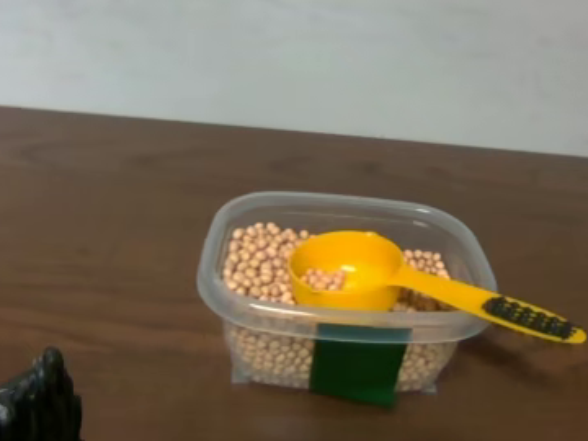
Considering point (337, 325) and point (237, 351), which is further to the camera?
point (237, 351)

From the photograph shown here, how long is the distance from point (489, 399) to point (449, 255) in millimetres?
88

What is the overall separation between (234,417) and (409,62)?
1.444 feet

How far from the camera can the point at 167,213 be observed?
1.496 ft

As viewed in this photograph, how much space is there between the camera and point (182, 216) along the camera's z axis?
0.452 metres

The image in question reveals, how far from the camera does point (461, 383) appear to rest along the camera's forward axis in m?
0.312

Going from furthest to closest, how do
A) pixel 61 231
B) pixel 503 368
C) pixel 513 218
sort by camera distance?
pixel 513 218, pixel 61 231, pixel 503 368

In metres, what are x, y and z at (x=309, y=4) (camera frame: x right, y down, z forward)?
(0.017, -0.226, 0.551)

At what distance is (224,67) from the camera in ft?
1.931

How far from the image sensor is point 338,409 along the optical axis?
295 millimetres

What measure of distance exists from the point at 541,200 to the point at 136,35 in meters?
0.462

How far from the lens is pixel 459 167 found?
0.588m

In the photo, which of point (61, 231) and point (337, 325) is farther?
point (61, 231)

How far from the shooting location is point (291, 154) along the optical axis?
1.871ft

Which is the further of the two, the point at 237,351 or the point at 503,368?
the point at 503,368

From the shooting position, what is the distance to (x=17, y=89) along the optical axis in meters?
0.604

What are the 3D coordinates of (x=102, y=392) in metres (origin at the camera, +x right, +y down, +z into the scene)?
(-0.105, 0.095, 0.299)

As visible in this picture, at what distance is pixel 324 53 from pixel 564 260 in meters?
0.326

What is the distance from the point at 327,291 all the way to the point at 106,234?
0.720ft

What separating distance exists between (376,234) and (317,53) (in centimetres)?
32.3

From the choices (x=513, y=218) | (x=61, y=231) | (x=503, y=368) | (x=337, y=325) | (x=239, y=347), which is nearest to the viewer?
(x=337, y=325)

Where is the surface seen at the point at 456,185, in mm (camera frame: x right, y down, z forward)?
(173, -37, 552)

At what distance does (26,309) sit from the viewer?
352 mm
